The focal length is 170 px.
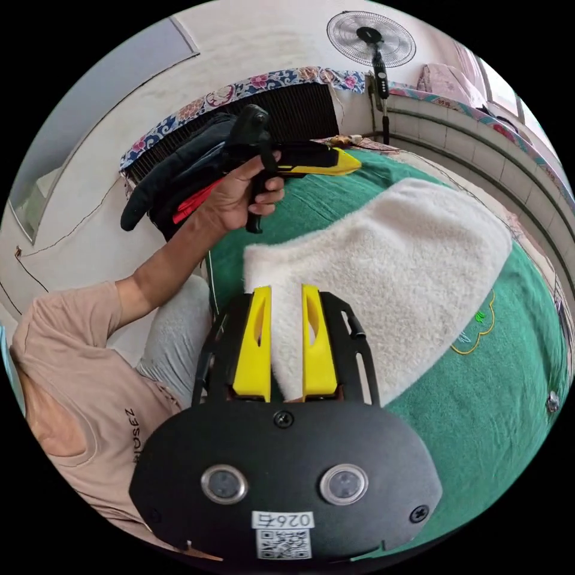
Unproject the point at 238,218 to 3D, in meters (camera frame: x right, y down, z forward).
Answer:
(-0.072, -0.104, 0.222)

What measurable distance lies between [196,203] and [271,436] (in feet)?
1.901

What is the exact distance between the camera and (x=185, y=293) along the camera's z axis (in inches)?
12.79

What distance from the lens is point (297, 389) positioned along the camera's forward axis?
19.7cm

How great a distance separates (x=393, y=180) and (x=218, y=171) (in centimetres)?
52.8

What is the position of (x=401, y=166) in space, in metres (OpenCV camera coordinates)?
(0.396, -0.430, 0.408)

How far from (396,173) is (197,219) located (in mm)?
583

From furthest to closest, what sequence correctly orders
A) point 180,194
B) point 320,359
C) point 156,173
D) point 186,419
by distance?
point 180,194 > point 156,173 > point 320,359 > point 186,419

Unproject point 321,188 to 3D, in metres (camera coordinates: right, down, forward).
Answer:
(0.104, -0.320, 0.465)

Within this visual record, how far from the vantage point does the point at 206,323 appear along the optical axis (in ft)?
1.087

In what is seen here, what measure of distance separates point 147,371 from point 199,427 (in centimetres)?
40.9

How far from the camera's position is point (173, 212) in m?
0.431

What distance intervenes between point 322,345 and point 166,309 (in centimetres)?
36.7

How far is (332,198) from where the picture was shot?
424 millimetres

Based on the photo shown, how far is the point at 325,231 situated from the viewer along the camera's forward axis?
0.344 meters

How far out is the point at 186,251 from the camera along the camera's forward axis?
24.4cm

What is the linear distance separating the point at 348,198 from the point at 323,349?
0.460 meters

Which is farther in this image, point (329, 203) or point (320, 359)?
point (329, 203)

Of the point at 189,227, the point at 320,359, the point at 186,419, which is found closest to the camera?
the point at 186,419

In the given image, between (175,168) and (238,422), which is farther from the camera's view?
(175,168)

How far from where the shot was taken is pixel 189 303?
0.320 meters

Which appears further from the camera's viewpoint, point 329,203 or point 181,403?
point 329,203

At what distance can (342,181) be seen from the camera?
1.508ft
